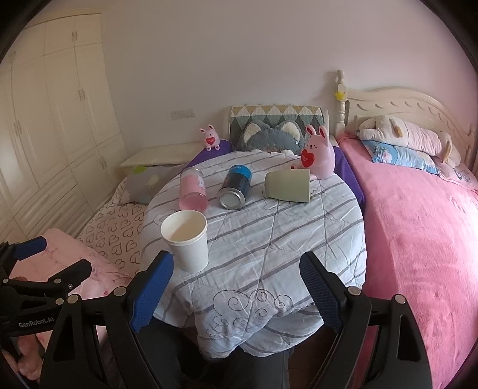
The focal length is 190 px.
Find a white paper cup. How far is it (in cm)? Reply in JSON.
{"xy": [186, 238], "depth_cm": 25.3}
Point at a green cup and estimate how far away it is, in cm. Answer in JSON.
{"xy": [287, 185], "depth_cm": 38.5}
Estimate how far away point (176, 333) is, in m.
0.425
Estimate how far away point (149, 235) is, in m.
0.380
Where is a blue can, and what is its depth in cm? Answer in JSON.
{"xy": [234, 187], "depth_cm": 38.9}
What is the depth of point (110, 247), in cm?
92.3
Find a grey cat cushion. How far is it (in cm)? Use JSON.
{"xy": [269, 138], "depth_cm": 103.2}
